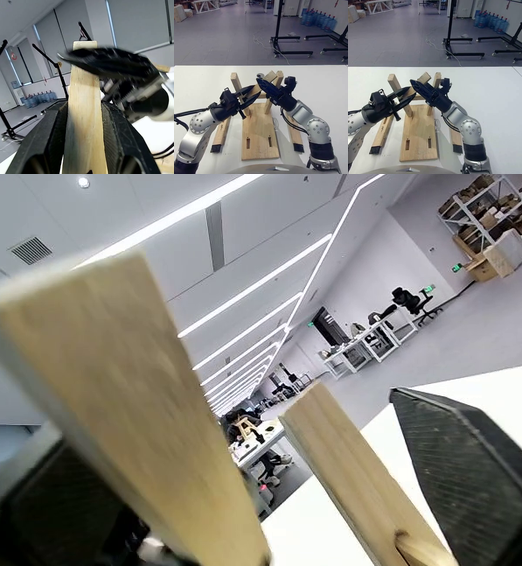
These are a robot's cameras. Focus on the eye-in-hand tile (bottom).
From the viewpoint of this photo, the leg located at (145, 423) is 2.4 inches away.
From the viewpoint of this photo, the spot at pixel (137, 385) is 2.4 inches away.
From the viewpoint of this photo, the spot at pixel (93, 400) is 2.1 inches away.
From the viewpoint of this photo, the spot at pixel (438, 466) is 2.7 inches away.
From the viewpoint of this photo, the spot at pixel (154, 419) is 2.5 inches away.
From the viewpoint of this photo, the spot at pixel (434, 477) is 2.8 inches away.
